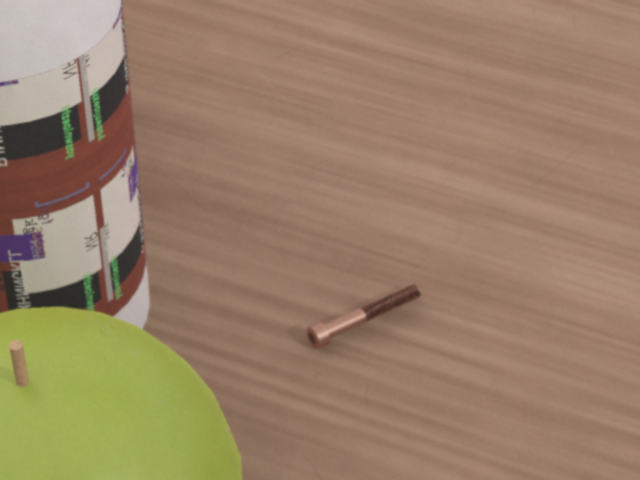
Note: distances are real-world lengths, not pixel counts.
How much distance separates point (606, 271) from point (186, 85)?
14.0 centimetres

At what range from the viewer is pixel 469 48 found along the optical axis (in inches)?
19.67

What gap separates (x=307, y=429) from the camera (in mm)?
389

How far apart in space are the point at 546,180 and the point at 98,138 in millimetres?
149

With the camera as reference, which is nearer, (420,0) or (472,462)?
(472,462)

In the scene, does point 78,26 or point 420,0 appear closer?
point 78,26

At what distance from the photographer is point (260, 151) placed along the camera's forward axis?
0.463 meters

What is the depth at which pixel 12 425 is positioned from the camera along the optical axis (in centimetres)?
29.4

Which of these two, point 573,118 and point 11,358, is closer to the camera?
point 11,358

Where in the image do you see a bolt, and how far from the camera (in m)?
(360, 316), 0.410 m

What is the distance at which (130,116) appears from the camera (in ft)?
1.223

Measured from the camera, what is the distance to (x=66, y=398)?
0.979ft

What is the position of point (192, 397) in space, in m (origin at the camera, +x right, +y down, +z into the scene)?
(-0.025, 0.031, 0.314)

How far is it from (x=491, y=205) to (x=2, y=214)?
0.486 feet

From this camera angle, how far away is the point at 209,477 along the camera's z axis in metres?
0.308

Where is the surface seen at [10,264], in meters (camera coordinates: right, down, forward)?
(-0.071, 0.006, 0.369)

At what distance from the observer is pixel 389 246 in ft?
1.428

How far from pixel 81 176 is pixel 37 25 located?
44mm
